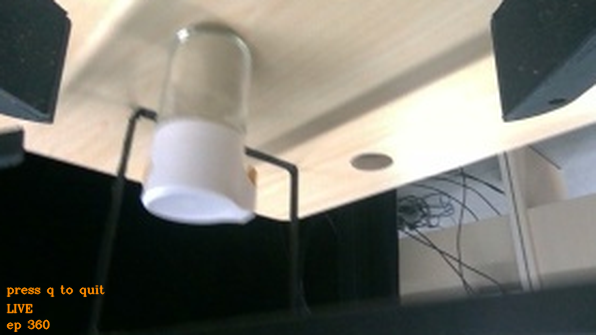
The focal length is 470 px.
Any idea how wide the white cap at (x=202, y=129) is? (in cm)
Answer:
6.6 cm
